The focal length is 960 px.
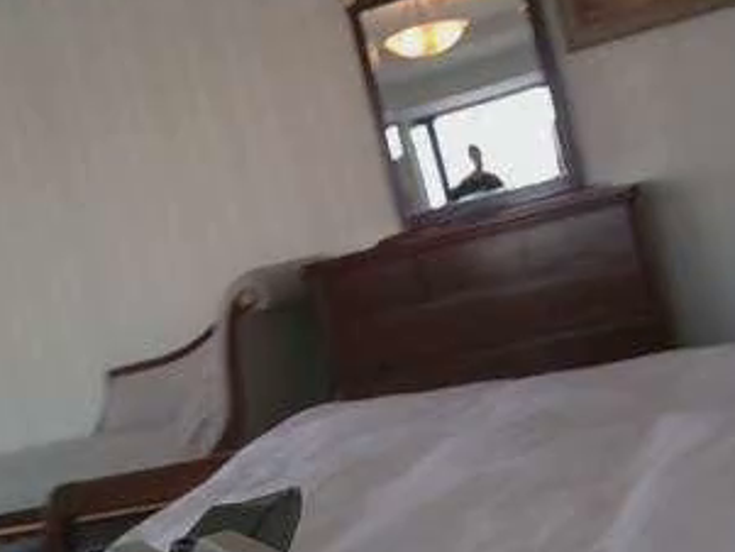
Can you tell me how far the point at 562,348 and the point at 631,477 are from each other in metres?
2.18

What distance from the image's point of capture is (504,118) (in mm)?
3444

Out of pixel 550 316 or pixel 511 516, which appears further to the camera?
pixel 550 316

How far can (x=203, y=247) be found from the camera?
13.012 ft

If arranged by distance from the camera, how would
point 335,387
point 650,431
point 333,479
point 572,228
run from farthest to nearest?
point 335,387, point 572,228, point 333,479, point 650,431

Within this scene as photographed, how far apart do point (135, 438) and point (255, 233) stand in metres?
0.91

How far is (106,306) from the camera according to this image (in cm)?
416.0

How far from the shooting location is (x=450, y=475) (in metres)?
1.01

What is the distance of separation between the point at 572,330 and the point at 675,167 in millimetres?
752

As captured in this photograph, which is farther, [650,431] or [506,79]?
[506,79]

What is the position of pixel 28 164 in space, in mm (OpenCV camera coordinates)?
(-1407, -464, 4216)

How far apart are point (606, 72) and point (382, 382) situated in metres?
1.34

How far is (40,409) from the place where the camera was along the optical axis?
4338 millimetres

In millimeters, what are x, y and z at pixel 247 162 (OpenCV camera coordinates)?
(-457, -444, 3852)

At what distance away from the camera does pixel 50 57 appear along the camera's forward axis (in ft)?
13.50

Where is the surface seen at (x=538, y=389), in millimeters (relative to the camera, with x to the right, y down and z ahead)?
(242, 160, 1327)

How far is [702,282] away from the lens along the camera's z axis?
10.753 feet

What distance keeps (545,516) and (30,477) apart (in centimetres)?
308.6

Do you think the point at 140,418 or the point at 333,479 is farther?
the point at 140,418

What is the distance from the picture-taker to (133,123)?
4017 mm

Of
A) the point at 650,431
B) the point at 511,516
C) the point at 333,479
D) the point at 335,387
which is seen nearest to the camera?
the point at 511,516

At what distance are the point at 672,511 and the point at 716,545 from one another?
0.08 m

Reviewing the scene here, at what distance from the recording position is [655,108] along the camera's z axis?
3273 mm
